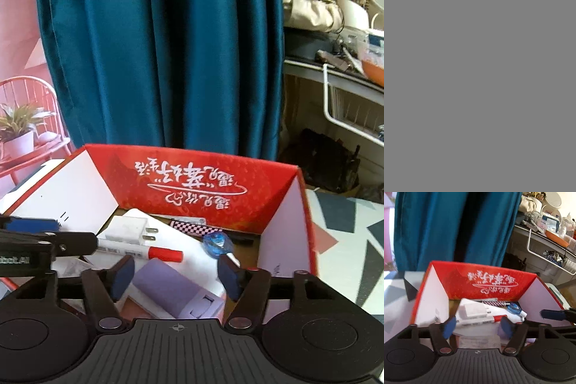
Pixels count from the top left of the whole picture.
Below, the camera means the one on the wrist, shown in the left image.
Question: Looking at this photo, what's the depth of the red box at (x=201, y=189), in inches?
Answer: It's 11.2 inches away.

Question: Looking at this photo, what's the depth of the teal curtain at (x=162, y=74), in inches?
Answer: It's 15.1 inches away.

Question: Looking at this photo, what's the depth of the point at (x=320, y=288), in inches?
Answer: It's 2.8 inches away.

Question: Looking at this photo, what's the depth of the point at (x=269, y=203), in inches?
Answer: It's 10.5 inches away.

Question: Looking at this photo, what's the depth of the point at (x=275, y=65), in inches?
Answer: It's 14.3 inches away.

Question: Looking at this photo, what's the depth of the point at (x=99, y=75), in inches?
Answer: It's 13.8 inches away.

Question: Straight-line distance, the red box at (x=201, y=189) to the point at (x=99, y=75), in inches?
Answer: Around 11.6 inches, point to point.

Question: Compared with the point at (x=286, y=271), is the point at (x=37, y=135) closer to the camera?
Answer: Nope

